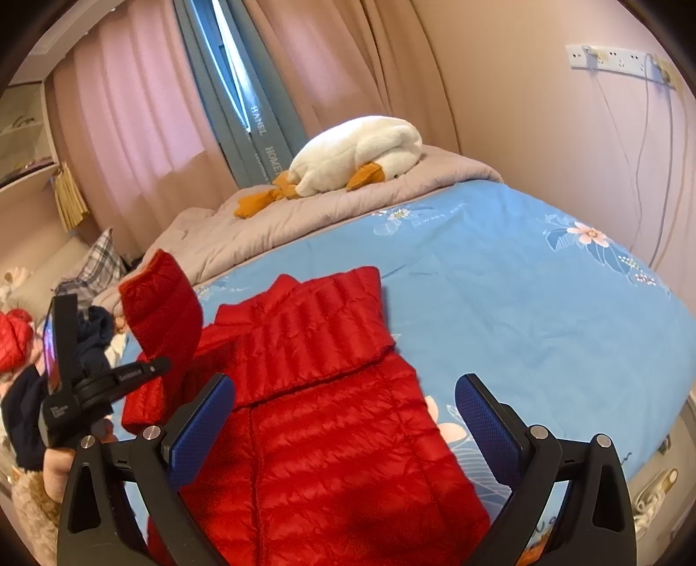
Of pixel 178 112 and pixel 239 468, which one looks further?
pixel 178 112

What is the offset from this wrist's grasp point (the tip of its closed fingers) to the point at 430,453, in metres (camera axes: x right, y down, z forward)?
(0.078, 0.110, 0.087)

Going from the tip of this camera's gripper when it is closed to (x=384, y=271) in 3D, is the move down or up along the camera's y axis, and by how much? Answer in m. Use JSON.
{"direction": "up", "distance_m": 0.088}

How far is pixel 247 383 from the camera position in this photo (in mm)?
334

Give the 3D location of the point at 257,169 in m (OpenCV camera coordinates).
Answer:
(-0.497, -0.718, 1.306)

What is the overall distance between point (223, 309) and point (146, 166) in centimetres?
137.0

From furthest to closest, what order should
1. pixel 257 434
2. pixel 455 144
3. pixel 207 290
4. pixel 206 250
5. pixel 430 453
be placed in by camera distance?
pixel 455 144
pixel 206 250
pixel 207 290
pixel 257 434
pixel 430 453

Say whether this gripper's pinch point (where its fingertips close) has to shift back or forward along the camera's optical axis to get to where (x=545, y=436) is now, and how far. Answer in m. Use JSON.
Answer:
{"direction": "back", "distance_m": 0.071}

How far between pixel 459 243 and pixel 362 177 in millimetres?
435

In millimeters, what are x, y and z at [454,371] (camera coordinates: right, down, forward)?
(127, 86, 293)

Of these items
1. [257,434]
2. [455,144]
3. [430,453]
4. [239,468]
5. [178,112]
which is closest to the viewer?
[430,453]

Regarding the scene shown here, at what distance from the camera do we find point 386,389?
277 millimetres

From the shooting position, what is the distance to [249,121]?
114.5 cm

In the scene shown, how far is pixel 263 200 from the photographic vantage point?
3.358ft

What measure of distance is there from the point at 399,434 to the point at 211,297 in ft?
2.040

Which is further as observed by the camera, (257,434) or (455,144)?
(455,144)

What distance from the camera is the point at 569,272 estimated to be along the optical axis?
1.084 feet

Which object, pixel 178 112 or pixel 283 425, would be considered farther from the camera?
pixel 178 112

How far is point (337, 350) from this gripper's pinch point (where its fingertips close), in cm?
19.7

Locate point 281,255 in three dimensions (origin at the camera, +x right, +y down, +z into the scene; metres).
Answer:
(-0.182, -0.119, 0.717)

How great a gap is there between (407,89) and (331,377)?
1.543 m

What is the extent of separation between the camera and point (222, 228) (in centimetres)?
99.2

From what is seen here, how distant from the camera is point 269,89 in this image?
1.027 meters

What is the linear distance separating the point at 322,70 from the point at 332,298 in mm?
1363

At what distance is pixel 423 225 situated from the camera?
60.0 centimetres

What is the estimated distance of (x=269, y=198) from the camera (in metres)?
1.038

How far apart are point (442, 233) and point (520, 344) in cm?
32.9
